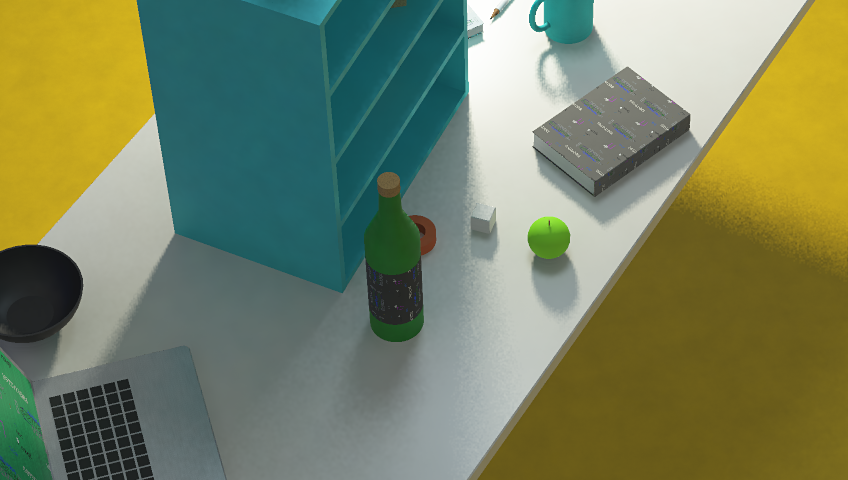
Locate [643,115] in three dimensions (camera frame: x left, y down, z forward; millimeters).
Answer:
(-326, -185, 3721)

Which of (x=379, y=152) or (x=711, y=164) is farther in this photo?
(x=711, y=164)

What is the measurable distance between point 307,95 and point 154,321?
0.471 m

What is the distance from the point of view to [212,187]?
351.7 centimetres

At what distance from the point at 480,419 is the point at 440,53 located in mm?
574

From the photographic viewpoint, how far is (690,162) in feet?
12.154

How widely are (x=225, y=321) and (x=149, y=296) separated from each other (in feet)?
0.396

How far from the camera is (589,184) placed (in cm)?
366.2

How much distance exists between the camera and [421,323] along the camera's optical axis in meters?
3.512

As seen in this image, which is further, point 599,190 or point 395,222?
point 599,190

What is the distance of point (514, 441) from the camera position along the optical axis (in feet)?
13.912

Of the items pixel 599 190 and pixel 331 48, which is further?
pixel 599 190

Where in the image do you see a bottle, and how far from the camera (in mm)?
[393, 266], 3378 mm

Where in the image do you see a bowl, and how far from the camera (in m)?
[37, 292], 3.576 m

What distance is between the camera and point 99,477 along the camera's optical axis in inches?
132.32

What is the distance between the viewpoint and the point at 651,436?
4239 millimetres

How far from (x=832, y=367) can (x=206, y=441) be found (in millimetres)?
1363

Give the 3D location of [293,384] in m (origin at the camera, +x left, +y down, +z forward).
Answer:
(0.180, 0.200, 3.465)

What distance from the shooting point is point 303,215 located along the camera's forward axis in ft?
11.377
